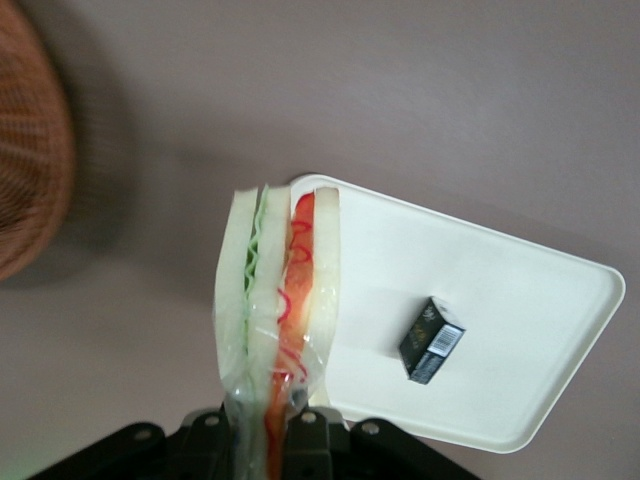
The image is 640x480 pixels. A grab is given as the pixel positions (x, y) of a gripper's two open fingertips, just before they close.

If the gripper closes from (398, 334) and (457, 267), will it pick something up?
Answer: No

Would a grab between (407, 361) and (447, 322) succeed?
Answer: No

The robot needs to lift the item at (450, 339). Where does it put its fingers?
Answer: [[398, 369], [458, 309]]

